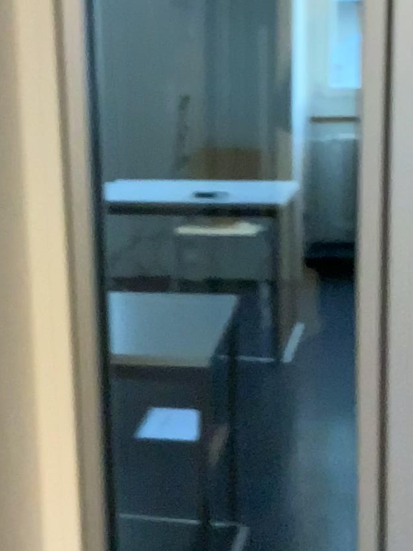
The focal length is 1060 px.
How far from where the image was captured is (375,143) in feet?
5.02

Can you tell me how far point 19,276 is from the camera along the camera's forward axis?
1618 mm

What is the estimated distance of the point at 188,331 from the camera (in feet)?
10.0

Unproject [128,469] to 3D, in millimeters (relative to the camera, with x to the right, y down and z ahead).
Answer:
(-270, 668, 3684)

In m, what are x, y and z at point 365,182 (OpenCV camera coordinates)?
(0.23, -0.13, 1.55)

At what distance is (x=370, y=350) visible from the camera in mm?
1585

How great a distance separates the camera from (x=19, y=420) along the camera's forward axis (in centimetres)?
166

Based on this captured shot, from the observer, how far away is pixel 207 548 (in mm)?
3191

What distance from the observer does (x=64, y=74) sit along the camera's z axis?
5.22ft

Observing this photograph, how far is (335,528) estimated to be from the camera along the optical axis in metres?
3.33

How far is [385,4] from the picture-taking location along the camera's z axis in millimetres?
1470
